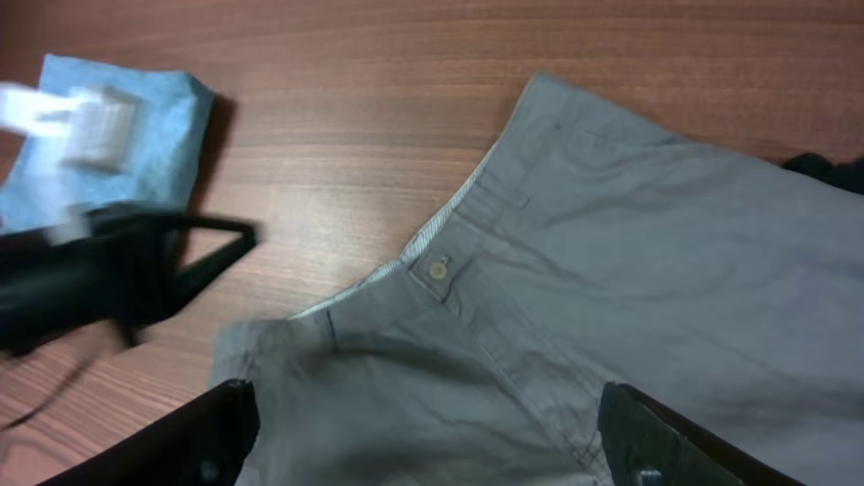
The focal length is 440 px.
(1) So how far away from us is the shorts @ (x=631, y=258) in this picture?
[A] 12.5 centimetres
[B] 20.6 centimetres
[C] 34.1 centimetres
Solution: [C] 34.1 centimetres
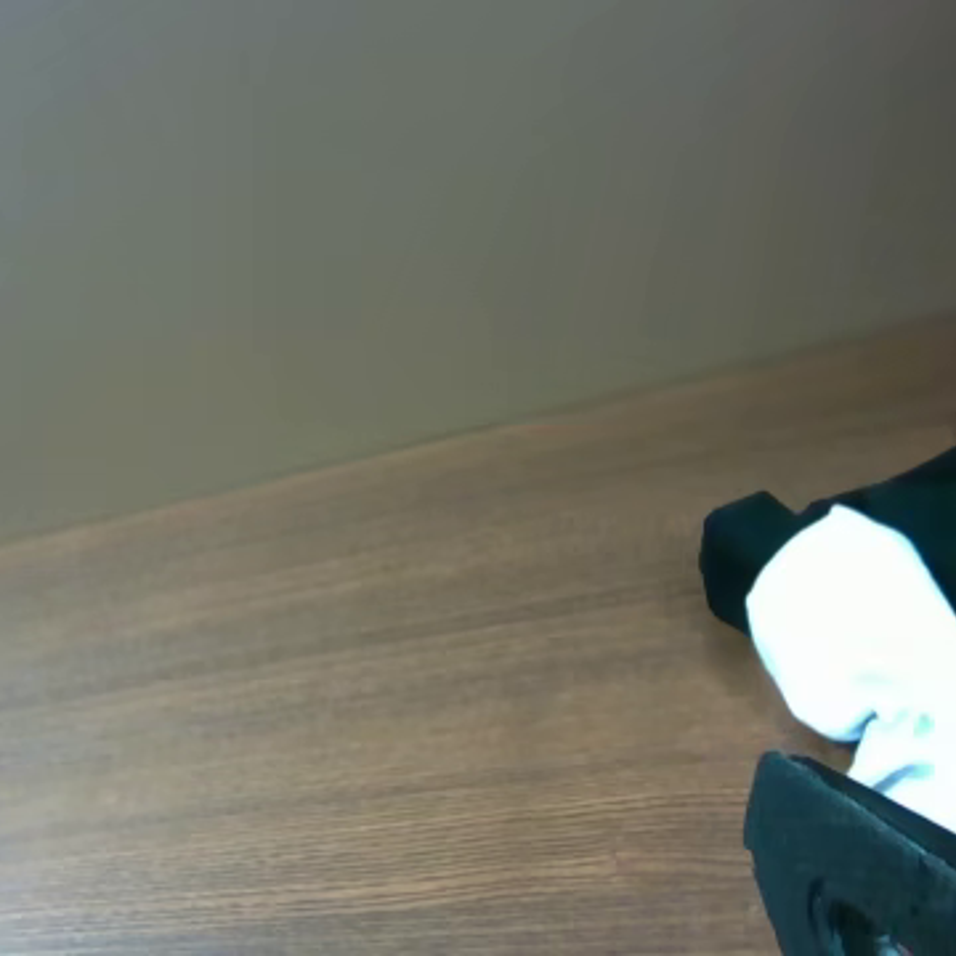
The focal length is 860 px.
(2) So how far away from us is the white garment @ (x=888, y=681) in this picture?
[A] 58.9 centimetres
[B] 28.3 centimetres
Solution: [B] 28.3 centimetres
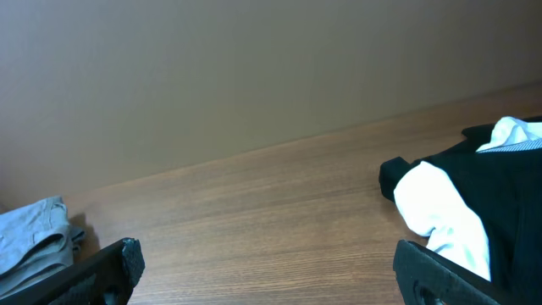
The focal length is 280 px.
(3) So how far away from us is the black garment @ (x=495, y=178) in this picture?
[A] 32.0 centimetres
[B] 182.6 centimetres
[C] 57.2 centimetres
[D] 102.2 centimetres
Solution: [A] 32.0 centimetres
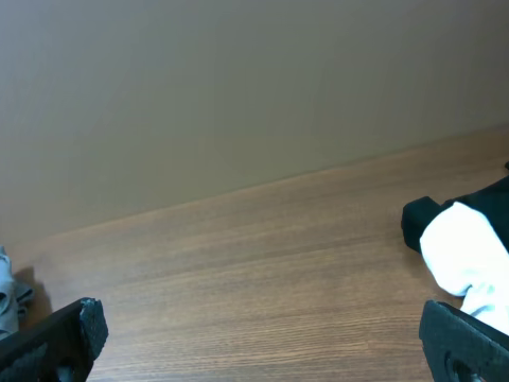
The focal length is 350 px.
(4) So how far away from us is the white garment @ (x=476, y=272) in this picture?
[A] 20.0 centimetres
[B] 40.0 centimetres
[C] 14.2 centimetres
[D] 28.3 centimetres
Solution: [D] 28.3 centimetres
